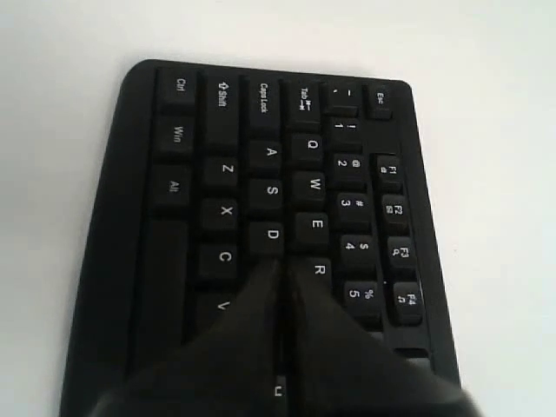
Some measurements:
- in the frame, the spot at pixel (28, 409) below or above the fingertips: below
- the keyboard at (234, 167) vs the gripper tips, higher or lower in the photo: higher
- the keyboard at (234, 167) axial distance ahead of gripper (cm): 7
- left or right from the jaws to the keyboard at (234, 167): left
